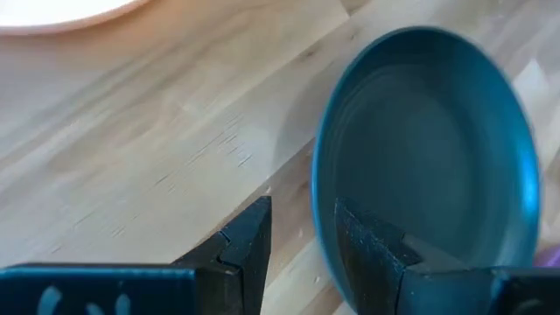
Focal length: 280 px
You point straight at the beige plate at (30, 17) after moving 103 mm to the left and 70 mm up.
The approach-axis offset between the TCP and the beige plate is 19 mm.
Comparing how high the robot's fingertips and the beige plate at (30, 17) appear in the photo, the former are lower.
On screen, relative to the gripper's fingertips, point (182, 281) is lower.
